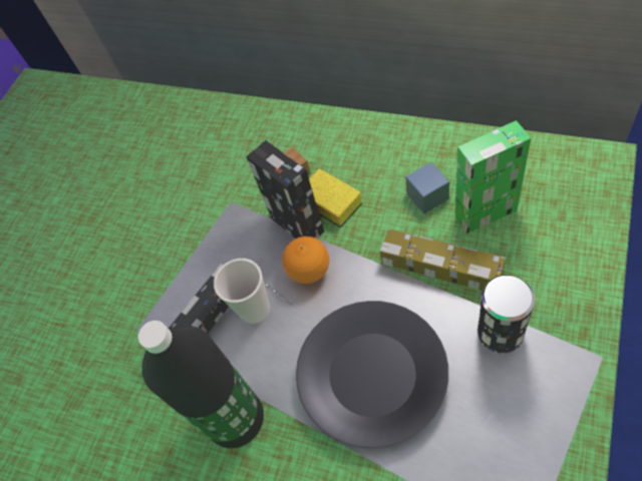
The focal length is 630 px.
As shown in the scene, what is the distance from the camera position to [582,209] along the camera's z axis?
1.00 metres

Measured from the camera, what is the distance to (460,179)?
92.2cm

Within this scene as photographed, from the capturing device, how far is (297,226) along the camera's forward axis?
0.99m

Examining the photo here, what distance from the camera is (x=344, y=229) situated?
1.05 meters

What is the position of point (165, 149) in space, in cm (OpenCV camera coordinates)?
(-30.1, -17.5, 120.8)

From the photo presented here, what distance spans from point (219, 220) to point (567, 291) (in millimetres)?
580

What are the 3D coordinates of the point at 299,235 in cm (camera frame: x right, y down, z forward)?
(-3.5, -0.7, 102.3)

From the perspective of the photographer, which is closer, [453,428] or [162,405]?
[453,428]

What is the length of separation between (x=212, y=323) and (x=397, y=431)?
0.33m

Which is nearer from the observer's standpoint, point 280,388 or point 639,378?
point 280,388

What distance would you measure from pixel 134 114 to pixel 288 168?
1.676 feet

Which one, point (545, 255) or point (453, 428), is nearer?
point (453, 428)

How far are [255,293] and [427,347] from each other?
260mm

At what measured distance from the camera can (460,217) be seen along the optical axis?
999mm

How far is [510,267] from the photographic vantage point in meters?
0.97

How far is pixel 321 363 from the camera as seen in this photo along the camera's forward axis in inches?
36.33

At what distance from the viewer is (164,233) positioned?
1103 millimetres
